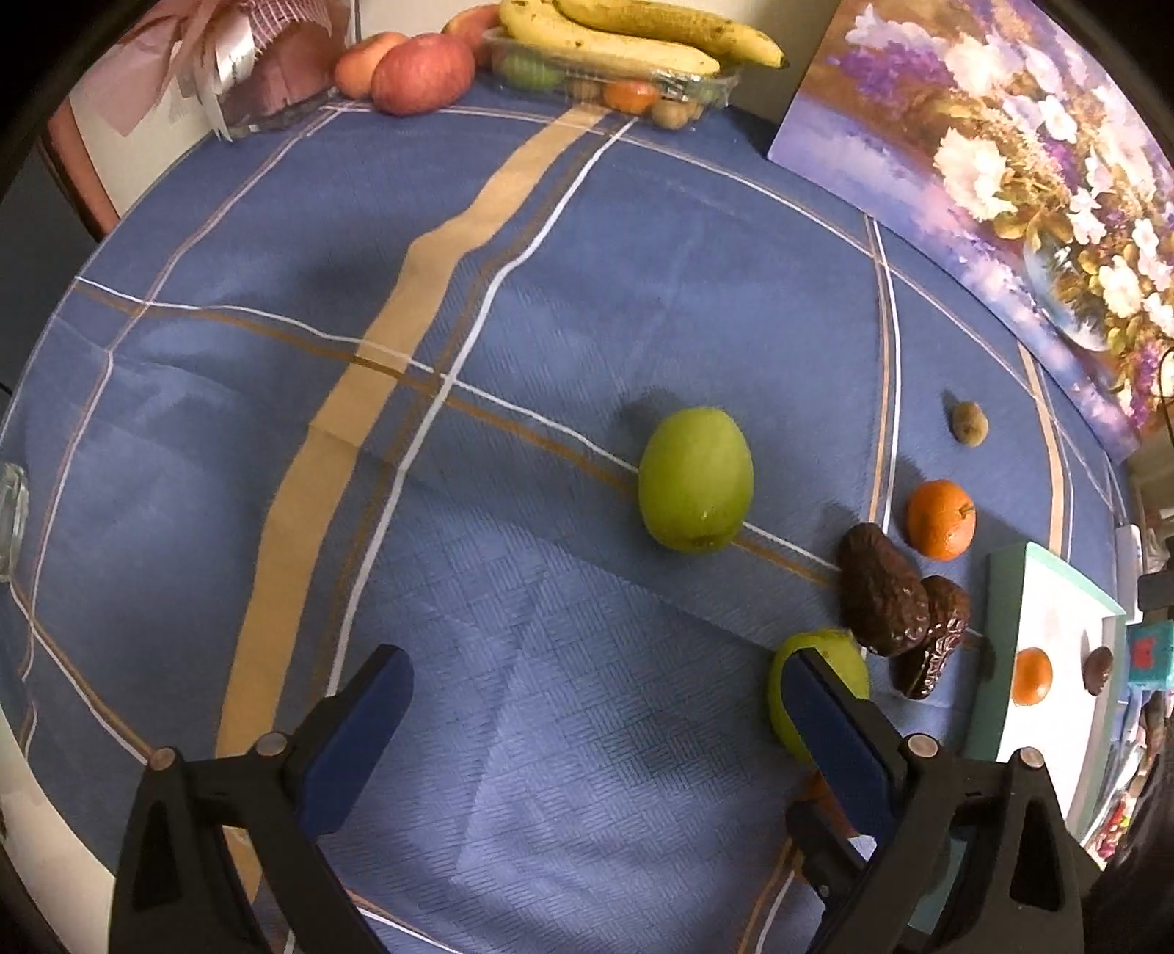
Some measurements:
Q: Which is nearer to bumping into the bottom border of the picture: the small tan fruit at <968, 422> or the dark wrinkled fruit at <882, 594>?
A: the dark wrinkled fruit
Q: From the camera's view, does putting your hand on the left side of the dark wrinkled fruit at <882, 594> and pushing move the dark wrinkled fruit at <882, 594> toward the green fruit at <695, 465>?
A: no
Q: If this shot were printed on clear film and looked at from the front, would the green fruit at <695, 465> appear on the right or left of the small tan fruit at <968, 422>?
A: left
